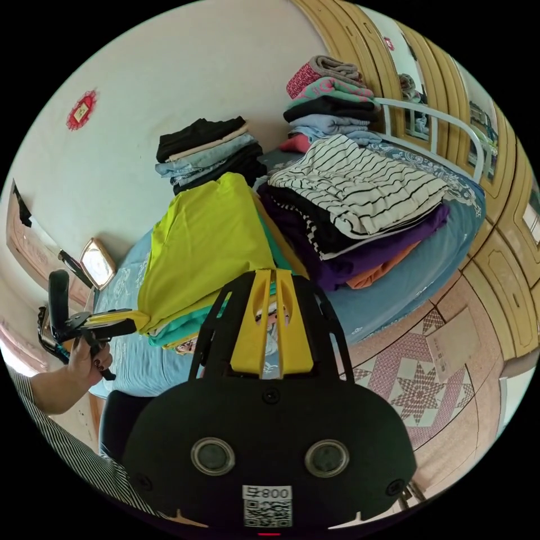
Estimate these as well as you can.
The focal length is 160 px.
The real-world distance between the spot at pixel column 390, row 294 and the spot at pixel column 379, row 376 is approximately 0.642 m.
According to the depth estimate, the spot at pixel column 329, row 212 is 0.222 m from the camera.
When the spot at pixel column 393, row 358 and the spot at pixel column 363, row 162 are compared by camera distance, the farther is the spot at pixel column 393, row 358.
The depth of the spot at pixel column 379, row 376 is 0.601 m.
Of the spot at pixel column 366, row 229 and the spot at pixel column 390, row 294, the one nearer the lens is the spot at pixel column 366, row 229.
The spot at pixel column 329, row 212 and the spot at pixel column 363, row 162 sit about 0.318 m from each other.
